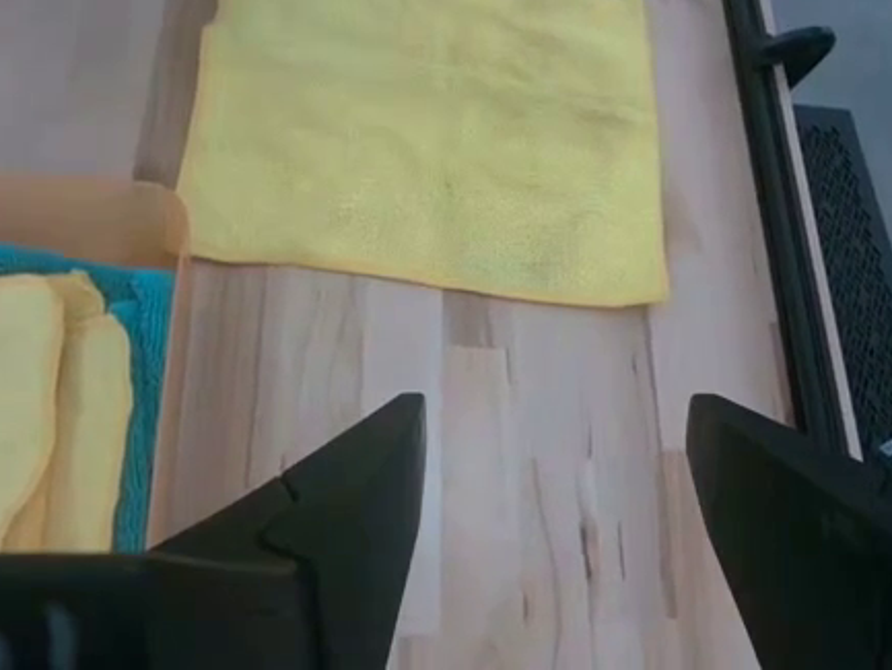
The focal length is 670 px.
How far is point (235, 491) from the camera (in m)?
0.330
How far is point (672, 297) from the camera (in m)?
0.431
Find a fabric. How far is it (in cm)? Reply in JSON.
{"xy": [421, 147], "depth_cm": 42.0}
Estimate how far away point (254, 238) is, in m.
0.374
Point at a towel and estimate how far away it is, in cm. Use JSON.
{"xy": [132, 287], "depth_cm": 31.5}
